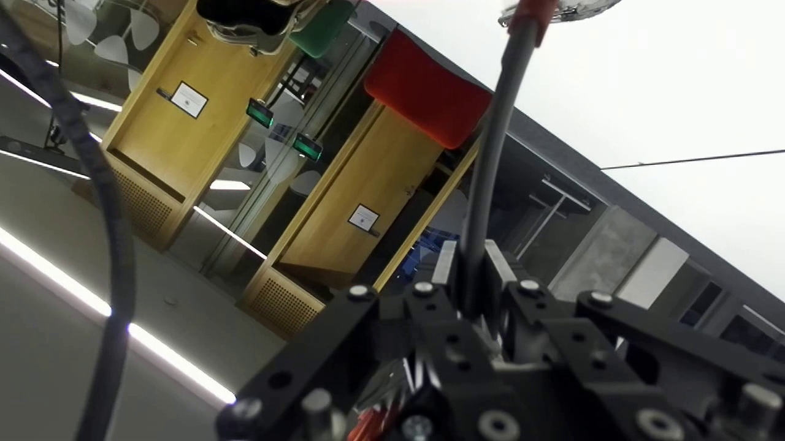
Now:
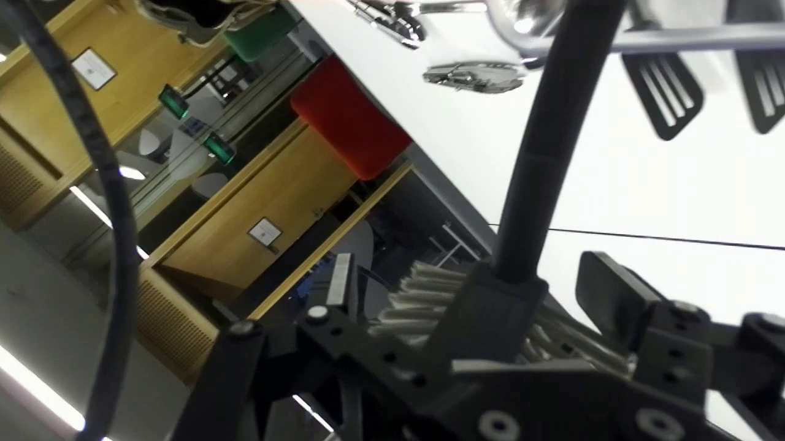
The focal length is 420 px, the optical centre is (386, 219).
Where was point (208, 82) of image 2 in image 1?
[285, 87]
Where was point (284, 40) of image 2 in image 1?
[346, 27]
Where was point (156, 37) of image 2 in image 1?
[233, 57]
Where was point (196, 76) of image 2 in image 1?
[274, 85]
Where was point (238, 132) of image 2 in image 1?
[321, 128]
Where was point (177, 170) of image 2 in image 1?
[275, 175]
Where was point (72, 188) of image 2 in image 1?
[195, 208]
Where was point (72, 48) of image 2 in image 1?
[169, 85]
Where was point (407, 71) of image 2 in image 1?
[482, 20]
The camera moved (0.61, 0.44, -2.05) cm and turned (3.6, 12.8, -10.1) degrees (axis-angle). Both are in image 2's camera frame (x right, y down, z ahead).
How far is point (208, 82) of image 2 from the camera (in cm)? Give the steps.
Match in image 1: (285, 87)
Lens distortion: small
Without the rotation = (285, 87) rotated by (-3.6, -12.8, 10.1) degrees = (207, 82)
Disparity in x = 207 - 208 = -1 px, too small to triangulate
Estimated depth ≈ 388.4 cm
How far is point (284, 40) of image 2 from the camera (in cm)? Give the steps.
Match in image 1: (346, 27)
Lens distortion: small
Without the rotation = (346, 27) rotated by (-3.6, -12.8, 10.1) degrees = (284, 39)
Disparity in y = 39 - 40 = -1 px, too small to triangulate
Estimated depth ≈ 397.1 cm
